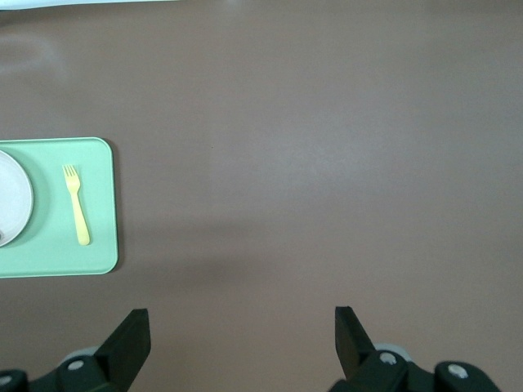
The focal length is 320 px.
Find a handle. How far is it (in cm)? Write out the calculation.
Pixel: (82, 233)
Edges: (72, 193), (85, 244)
Size in pixels = sqrt((85 - 72)**2 + (244 - 193)**2) = 53 px
Real size ~ 10.2 cm
Depth = focal length * real size / size in pixels = 320 * 10.2 / 53 = 61.6 cm
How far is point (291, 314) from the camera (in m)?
0.625
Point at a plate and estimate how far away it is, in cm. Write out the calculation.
Pixel: (15, 184)
Edges: (16, 162), (16, 237)
Size in pixels = 237 - 162 = 75 px
Real size ~ 14.5 cm
Depth = focal length * real size / size in pixels = 320 * 14.5 / 75 = 61.9 cm
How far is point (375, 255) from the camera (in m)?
0.619
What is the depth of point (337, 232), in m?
0.618
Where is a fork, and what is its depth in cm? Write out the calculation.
Pixel: (69, 173)
Edges: (69, 165), (86, 244)
Size in pixels = sqrt((86 - 69)**2 + (244 - 165)**2) = 81 px
Real size ~ 15.7 cm
Depth = focal length * real size / size in pixels = 320 * 15.7 / 81 = 62.0 cm
